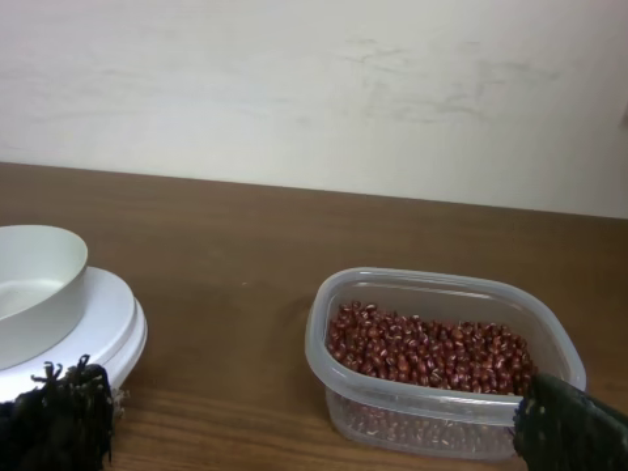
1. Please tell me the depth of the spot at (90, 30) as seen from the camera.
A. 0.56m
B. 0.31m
A
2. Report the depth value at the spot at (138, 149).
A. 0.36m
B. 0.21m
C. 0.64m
C
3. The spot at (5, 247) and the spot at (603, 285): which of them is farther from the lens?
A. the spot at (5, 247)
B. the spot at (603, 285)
B
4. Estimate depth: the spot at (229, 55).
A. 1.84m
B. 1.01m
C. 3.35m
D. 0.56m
D
